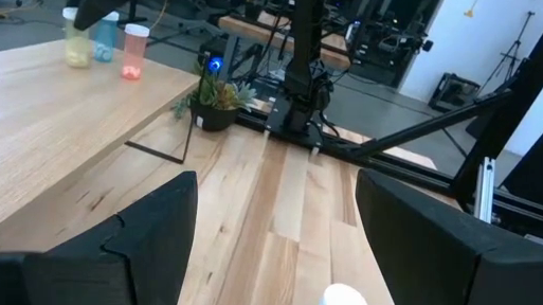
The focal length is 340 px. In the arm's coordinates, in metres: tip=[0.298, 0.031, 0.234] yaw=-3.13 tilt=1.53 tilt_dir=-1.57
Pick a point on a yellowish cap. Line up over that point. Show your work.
Yellowish cap: at (76, 35)
Going straight down, the gripper lands: below the image
Gap right in the image ~ -0.198 m
Gap up in the image ~ 0.301 m
Image right, in the arm's axes = (cos(yaw), sin(yaw)) = (cos(-3.13), sin(-3.13)) = (-1.000, -0.012)
Image up, in the arm's axes = (-sin(yaw), cos(yaw)) = (0.012, -1.000)
Move = gap right * image right + gap up * image up = -0.198 * (-1.000, -0.012) + 0.301 * (0.012, -1.000) = (0.202, -0.299) m
Goal = tip + move = (0.298, 0.031) + (0.202, -0.299) = (0.500, -0.268) m
Length of the move = sqrt(0.202**2 + (-0.299)**2) = 0.361 m
Lined up before the move (within 0.02 m)? 0.361 >= 0.02, so no
